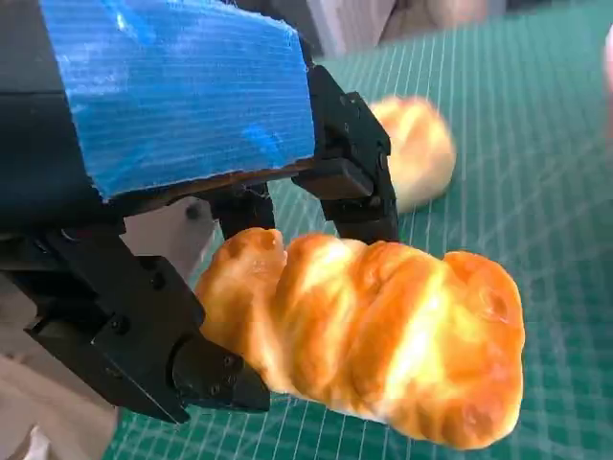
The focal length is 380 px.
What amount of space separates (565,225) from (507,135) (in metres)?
0.085

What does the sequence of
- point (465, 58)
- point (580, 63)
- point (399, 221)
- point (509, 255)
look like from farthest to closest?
point (465, 58), point (580, 63), point (399, 221), point (509, 255)

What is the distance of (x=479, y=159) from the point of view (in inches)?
9.67

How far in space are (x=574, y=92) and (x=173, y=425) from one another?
0.329m

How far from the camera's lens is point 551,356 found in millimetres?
156

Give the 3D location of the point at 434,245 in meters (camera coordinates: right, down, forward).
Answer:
(0.073, 0.008, 0.212)

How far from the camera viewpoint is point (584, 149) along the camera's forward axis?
223 mm

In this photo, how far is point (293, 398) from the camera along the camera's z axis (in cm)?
18.0

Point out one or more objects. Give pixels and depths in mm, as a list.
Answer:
- held bread [421,149]: 215 mm

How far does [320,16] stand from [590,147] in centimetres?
135.2

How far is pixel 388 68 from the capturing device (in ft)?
1.220

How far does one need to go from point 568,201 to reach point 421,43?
25.5cm

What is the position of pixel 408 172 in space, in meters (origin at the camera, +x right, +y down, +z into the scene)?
(0.059, -0.034, 0.214)

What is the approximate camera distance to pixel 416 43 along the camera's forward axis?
1.273 ft

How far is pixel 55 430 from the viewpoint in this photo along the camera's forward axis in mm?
540

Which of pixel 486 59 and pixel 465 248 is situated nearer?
pixel 465 248

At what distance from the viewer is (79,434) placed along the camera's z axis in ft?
1.830

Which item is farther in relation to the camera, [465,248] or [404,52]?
[404,52]
